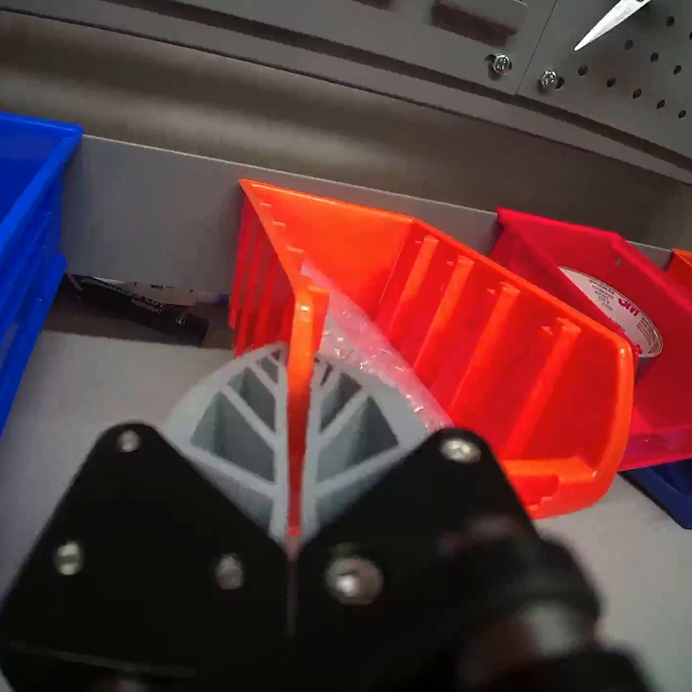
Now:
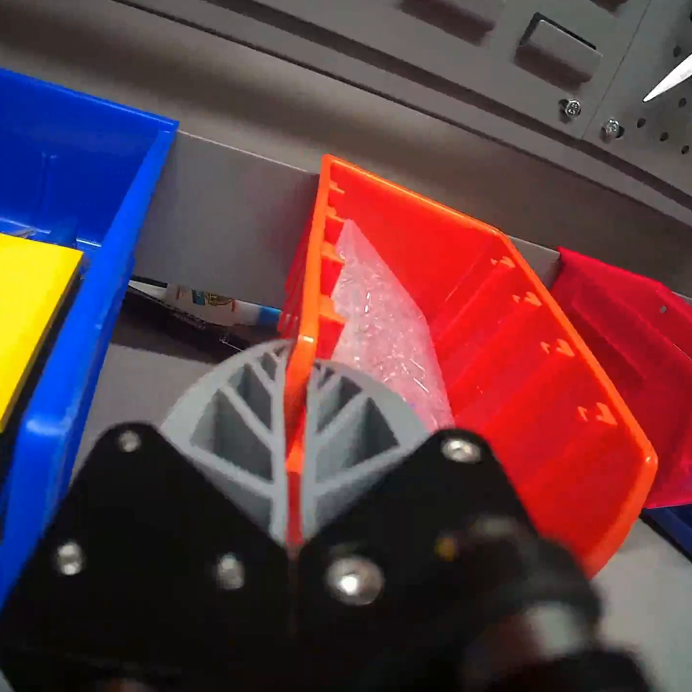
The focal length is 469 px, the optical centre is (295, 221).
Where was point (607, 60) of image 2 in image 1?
[535, 8]
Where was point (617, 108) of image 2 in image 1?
[553, 58]
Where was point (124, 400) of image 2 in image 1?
[83, 387]
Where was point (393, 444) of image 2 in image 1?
on the gripper
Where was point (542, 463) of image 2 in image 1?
hidden
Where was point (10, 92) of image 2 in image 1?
out of view
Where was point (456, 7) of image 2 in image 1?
out of view
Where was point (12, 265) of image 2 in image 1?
out of view
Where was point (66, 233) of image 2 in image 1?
out of view
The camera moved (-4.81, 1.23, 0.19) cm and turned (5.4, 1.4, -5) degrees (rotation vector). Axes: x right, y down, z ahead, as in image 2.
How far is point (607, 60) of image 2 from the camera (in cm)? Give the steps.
Match in image 1: (535, 8)
Lens distortion: too large to triangulate
Estimated depth ≈ 25.9 cm
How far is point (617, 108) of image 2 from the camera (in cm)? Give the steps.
Match in image 1: (553, 58)
Lens distortion: too large to triangulate
Estimated depth ≈ 27.4 cm
